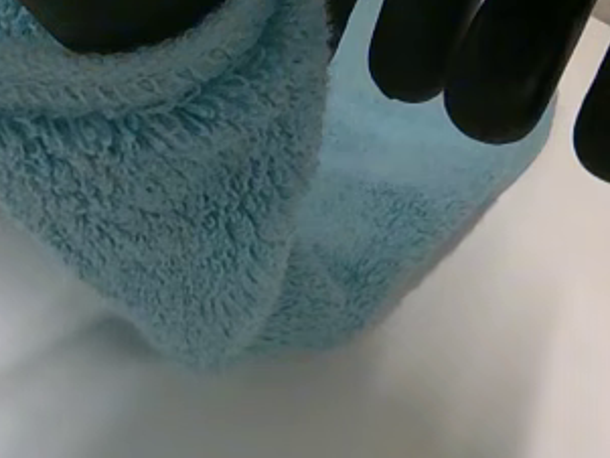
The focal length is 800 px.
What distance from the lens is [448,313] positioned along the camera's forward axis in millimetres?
237

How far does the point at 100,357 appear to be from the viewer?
181mm

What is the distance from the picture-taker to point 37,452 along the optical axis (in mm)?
160

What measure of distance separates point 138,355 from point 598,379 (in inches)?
5.44

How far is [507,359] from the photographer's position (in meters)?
0.23

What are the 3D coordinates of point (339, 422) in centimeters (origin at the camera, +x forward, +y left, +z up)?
(19.1, -0.8, -4.5)

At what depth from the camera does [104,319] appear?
189mm

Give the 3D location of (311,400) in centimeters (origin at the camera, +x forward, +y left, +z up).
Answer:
(19.2, -0.2, -4.0)

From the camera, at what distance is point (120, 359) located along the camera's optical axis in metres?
0.18

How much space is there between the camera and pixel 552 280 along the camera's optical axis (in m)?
0.27

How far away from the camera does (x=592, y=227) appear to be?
12.48 inches

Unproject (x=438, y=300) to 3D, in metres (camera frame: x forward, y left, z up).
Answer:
(0.240, -0.040, -0.021)

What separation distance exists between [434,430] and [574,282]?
106mm

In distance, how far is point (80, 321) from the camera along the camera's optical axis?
0.611 ft
